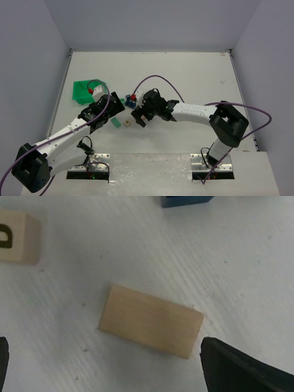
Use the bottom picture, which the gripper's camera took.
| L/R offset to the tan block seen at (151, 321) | 3 centimeters to the right |
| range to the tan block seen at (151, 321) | 19 centimeters |
